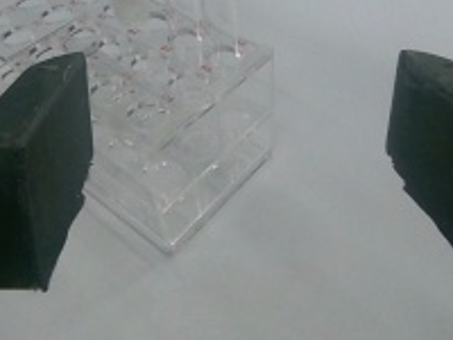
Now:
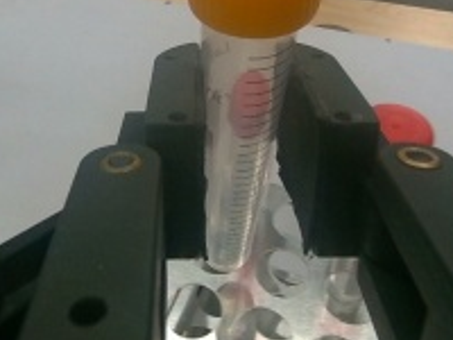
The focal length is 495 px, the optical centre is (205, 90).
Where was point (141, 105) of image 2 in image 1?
out of view
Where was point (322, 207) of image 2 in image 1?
on the gripper
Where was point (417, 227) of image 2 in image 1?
on the gripper
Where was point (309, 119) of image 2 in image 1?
on the gripper
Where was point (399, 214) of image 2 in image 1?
on the gripper
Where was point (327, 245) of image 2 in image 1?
on the gripper
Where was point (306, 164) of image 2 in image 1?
on the gripper
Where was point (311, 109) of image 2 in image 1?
on the gripper
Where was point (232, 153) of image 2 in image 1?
out of view
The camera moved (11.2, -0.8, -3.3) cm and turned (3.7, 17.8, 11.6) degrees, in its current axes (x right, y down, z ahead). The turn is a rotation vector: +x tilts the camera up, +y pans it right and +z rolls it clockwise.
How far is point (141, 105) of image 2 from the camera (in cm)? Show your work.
Same point in image 1: out of view, so can't triangulate
Depth ≈ 35.4 cm
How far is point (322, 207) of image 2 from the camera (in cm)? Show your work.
Same point in image 1: it moves with the camera, so can't triangulate
Depth ≈ 8.1 cm
